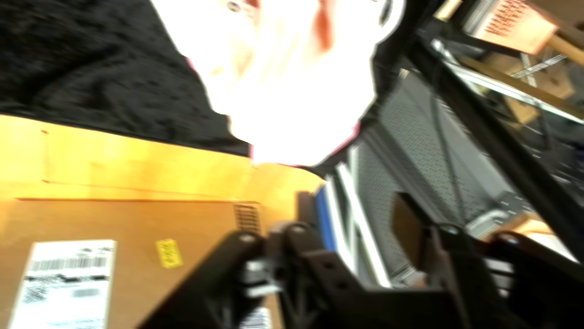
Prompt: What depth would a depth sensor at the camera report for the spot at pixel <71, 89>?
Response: Looks like 16.0in.

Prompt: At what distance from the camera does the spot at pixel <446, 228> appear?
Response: It's roughly 5.0in from the lens.

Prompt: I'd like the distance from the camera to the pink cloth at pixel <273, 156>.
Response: I'd estimate 21.6in.

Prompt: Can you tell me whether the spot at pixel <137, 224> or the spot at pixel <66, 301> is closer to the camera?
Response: The spot at pixel <66, 301> is closest.

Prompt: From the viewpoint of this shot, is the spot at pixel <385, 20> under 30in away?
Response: Yep

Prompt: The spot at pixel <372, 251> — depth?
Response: The depth is 45.3in.

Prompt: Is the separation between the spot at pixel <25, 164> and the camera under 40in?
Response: Yep

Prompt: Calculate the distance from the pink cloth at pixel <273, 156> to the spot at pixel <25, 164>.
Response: roughly 14.0in

